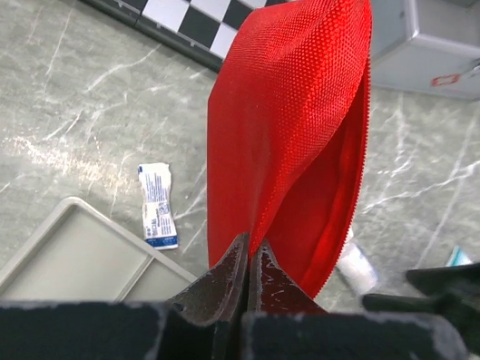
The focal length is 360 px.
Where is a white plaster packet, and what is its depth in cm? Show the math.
Pixel: (159, 228)
Endpoints: (143, 208), (169, 205)
Size in pixels = sqrt((169 - 143)^2 + (208 - 205)^2) = 26 px
True size ≈ 2.5 cm
Distance from the camera = focal length * true size / size in pixels = 360 * 2.5 / 26 = 34.6 cm
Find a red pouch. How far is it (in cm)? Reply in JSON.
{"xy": [288, 113], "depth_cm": 11.3}
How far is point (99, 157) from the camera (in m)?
0.332
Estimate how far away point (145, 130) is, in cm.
35.1
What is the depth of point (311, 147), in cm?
11.9
